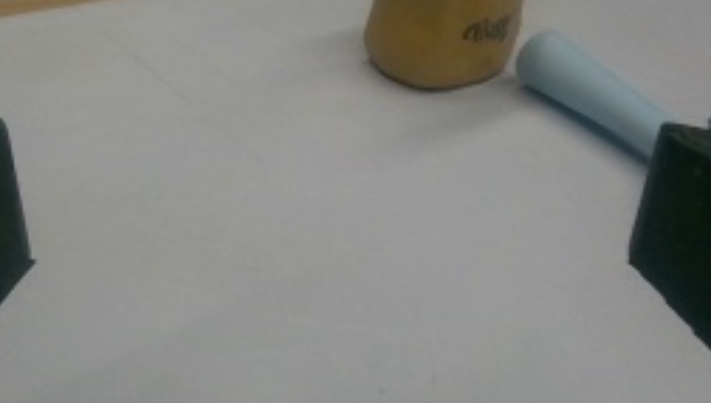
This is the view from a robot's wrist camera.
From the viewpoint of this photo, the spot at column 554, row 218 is 14.0 inches away.
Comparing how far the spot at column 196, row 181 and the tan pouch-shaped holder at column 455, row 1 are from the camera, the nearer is the spot at column 196, row 181.
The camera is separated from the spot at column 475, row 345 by 10.8 inches.
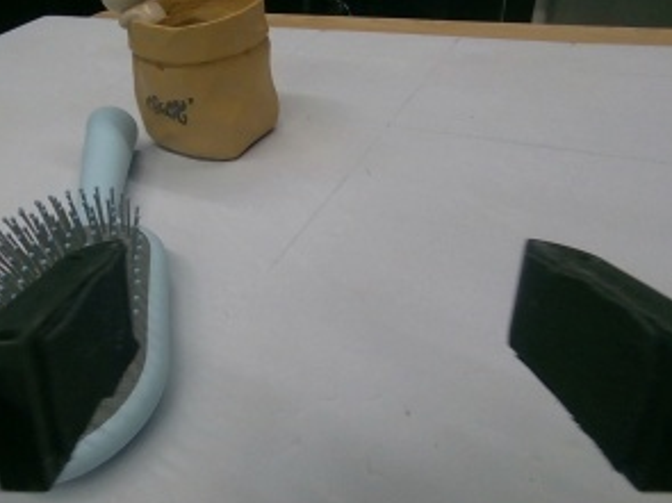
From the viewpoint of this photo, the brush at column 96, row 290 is 3.1 inches away.
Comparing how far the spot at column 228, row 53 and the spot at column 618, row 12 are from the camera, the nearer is the spot at column 228, row 53.
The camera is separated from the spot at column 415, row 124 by 11.8 inches.
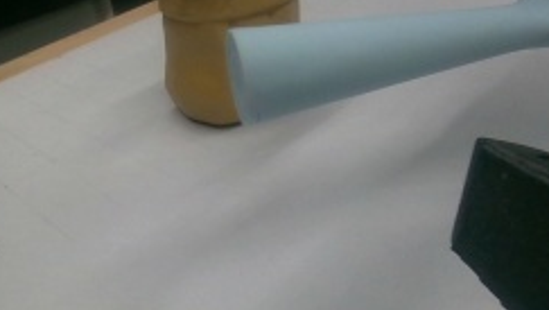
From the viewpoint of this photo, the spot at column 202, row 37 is 15.3 inches away.
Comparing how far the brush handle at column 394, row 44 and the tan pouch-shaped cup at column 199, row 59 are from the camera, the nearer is the brush handle.
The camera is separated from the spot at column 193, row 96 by 16.1 inches.
